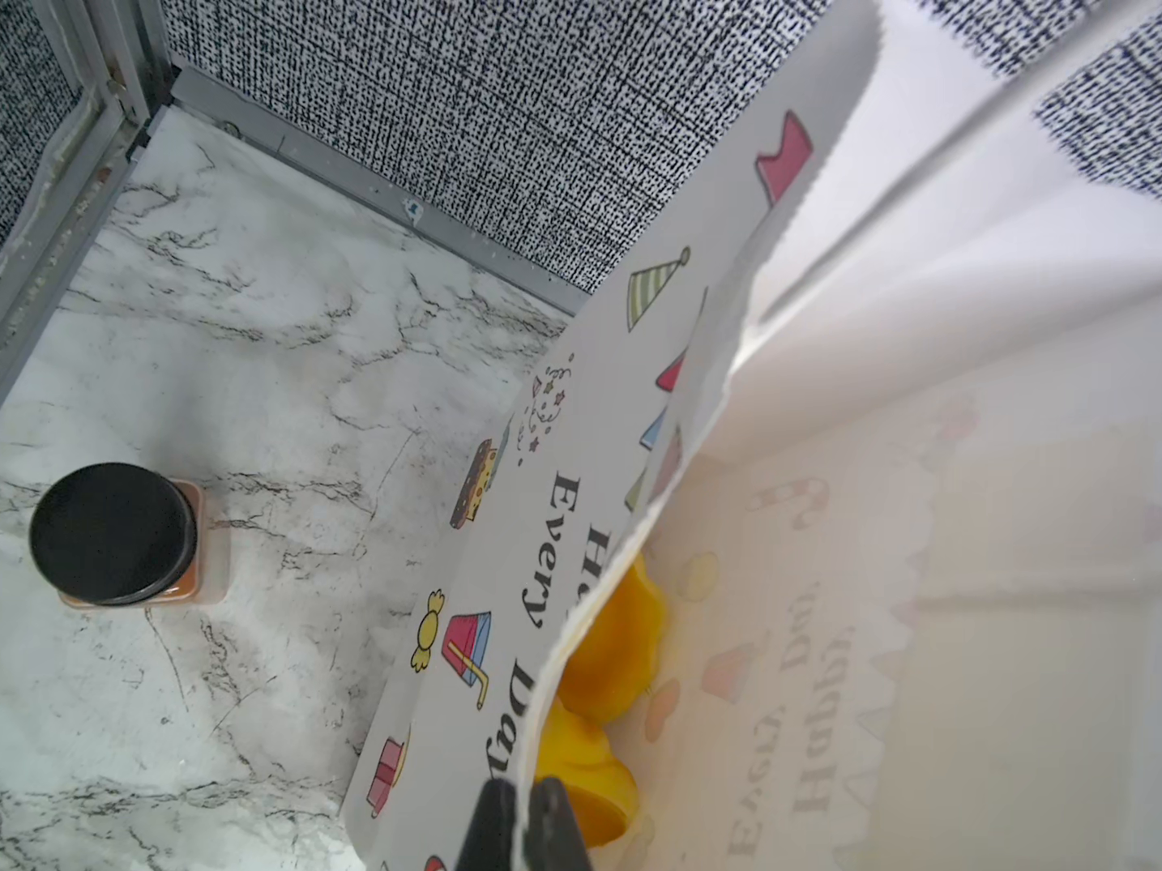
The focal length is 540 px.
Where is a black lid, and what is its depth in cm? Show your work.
Location: (113, 531)
Edge pixels: (113, 463), (113, 604)
Apparent size = 604 - 463 = 141 px
Physical size ~ 4.2 cm
Depth = focal length * physical size / apparent size = 540 * 4.2 / 141 = 16.1 cm
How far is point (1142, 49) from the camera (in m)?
0.222
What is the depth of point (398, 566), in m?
0.303
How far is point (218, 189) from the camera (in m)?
0.305
